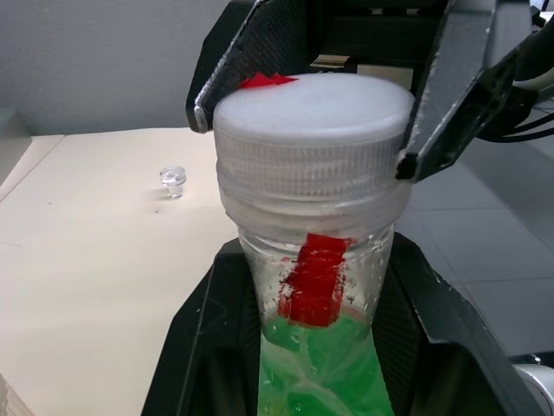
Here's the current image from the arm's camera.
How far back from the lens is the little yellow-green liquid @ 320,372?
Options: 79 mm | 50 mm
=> 79 mm
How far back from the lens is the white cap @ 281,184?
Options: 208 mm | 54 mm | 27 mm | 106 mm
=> 54 mm
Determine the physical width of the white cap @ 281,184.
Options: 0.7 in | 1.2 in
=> 1.2 in
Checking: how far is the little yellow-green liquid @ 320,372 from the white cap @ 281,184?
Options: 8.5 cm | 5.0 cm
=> 5.0 cm
